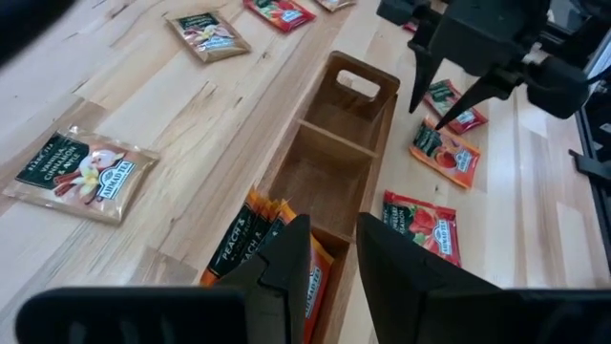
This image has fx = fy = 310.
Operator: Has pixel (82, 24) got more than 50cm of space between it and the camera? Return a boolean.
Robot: False
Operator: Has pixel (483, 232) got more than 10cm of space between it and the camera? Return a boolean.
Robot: True
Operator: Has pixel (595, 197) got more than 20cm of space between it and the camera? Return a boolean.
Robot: True
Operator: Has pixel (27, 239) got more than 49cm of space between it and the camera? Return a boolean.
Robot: False
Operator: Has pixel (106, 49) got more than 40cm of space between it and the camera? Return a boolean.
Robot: False
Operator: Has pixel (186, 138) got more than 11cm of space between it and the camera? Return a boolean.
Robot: True
